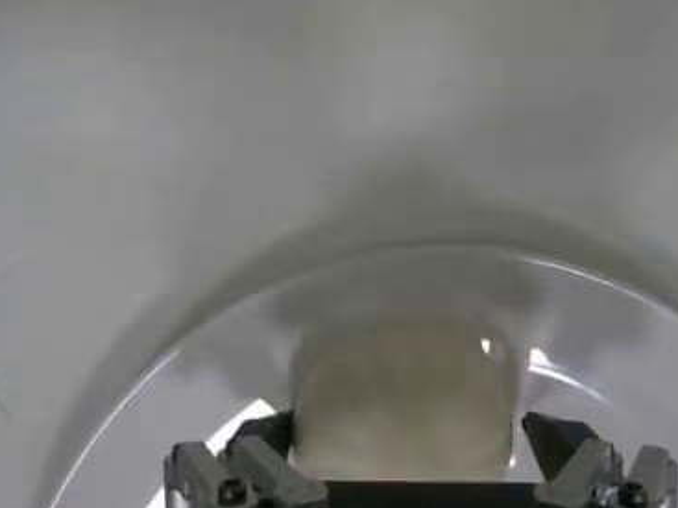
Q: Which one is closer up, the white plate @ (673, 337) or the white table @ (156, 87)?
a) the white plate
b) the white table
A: a
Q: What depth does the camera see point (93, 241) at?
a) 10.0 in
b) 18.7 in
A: a
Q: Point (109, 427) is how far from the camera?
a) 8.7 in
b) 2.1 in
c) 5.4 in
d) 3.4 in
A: a
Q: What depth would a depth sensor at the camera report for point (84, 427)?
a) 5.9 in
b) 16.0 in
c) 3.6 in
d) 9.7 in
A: d
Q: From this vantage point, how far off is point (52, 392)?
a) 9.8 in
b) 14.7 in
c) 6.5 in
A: a
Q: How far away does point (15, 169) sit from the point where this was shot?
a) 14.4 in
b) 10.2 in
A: b
